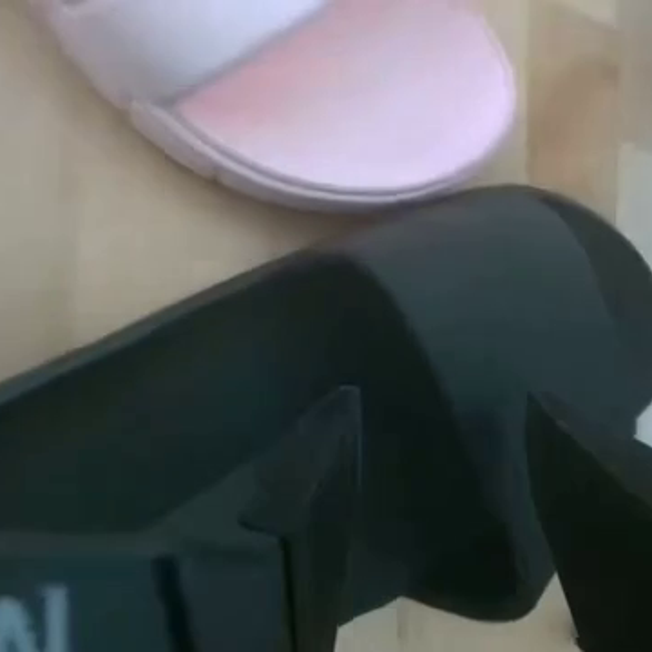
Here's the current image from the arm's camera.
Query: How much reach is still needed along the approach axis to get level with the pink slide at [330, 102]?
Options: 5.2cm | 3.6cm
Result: 5.2cm
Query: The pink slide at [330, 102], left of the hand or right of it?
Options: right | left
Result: left
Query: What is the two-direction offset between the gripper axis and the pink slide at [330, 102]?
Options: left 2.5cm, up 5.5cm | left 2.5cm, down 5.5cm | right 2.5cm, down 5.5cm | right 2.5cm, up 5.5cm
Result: left 2.5cm, up 5.5cm
